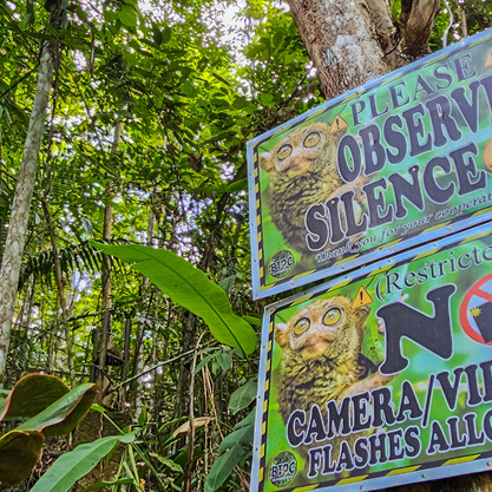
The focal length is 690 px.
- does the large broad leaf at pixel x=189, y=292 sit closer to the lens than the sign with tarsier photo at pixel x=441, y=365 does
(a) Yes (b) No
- (b) No
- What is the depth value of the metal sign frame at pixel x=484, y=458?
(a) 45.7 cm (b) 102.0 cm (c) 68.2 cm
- (b) 102.0 cm
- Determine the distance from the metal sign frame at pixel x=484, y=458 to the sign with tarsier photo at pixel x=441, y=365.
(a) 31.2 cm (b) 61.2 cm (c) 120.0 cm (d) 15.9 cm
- (d) 15.9 cm
